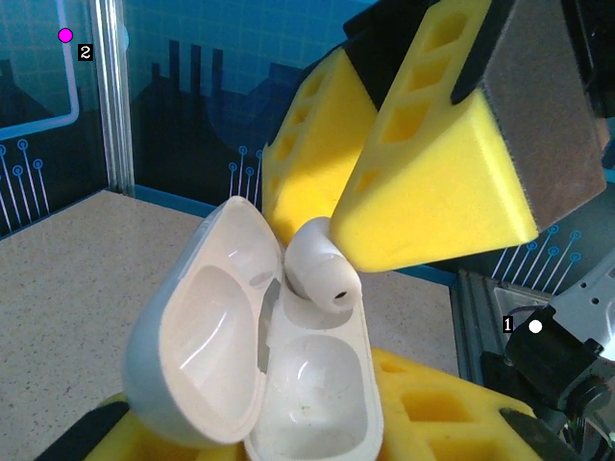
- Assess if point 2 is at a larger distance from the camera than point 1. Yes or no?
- Yes
